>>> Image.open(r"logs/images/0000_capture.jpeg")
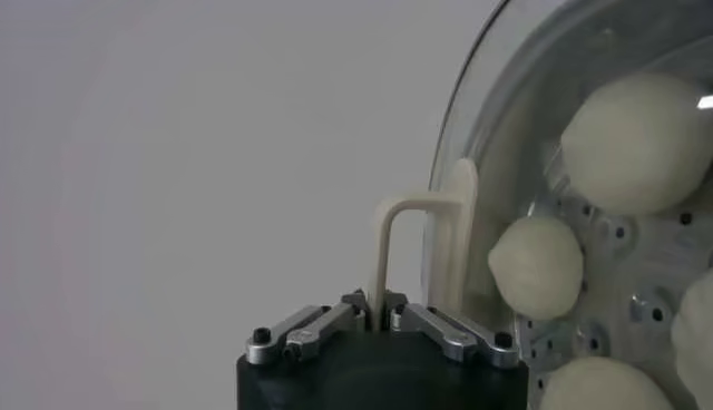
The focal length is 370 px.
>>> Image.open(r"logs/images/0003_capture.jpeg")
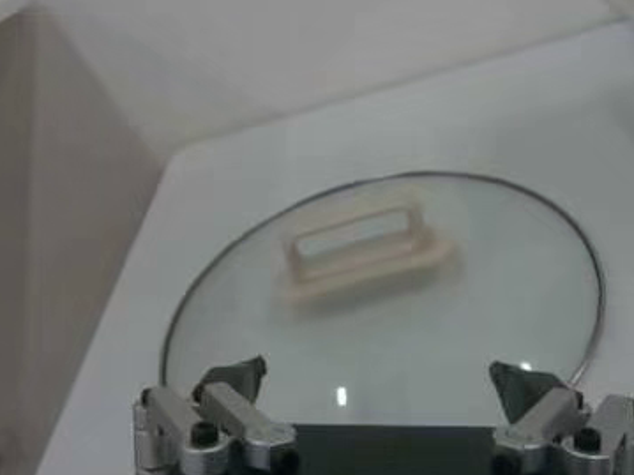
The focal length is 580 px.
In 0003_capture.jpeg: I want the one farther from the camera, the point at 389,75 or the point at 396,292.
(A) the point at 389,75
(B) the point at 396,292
(A)
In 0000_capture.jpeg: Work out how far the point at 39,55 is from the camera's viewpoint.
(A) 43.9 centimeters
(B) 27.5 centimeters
(A)
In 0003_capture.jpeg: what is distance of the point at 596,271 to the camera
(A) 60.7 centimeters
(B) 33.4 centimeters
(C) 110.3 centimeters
(B)
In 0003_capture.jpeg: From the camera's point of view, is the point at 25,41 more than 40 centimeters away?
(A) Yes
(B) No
(A)
